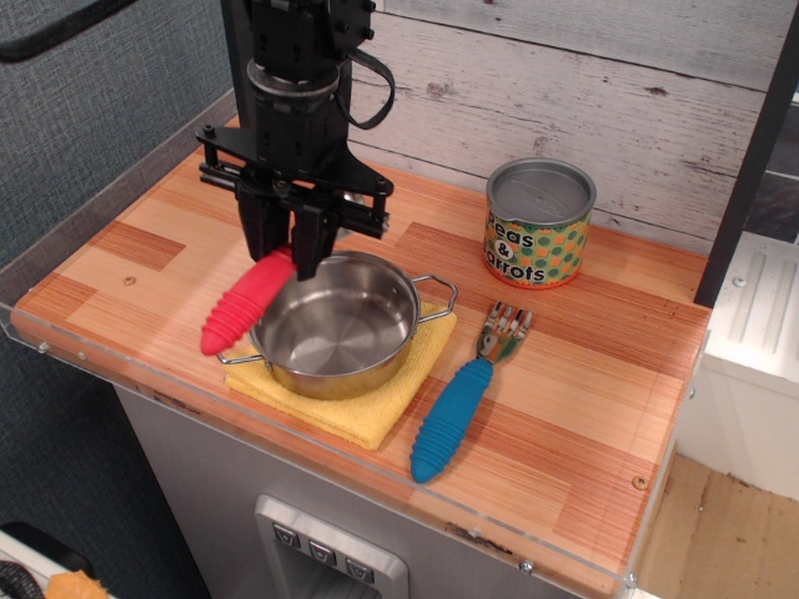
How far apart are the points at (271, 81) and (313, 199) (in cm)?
6.2
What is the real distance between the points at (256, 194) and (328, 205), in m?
0.04
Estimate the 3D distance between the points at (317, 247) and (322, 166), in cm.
4.1
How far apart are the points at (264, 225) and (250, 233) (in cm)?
0.9
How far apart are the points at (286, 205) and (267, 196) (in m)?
0.01
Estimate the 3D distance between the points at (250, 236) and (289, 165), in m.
0.05
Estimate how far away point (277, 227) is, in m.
0.40
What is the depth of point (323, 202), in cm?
36.2
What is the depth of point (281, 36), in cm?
31.2
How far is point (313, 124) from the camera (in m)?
0.34
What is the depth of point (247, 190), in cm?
36.7
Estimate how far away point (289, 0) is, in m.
0.30
